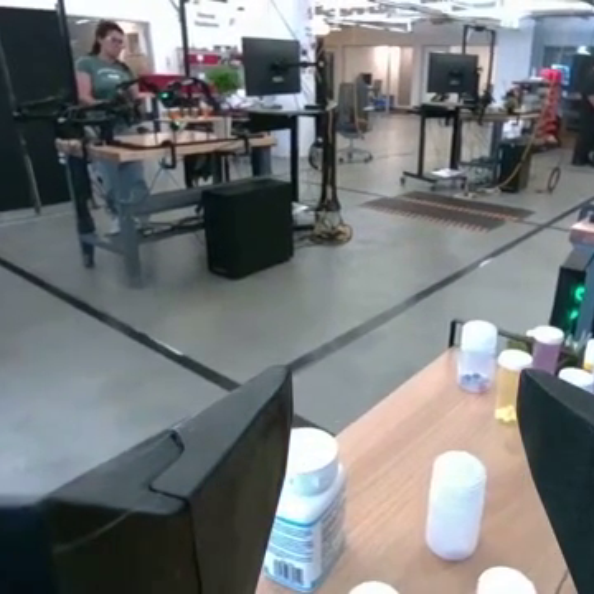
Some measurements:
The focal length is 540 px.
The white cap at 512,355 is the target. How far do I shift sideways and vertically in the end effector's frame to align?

right: 4.5 inches, then down: 5.7 inches

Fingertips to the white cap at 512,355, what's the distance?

14.4 inches

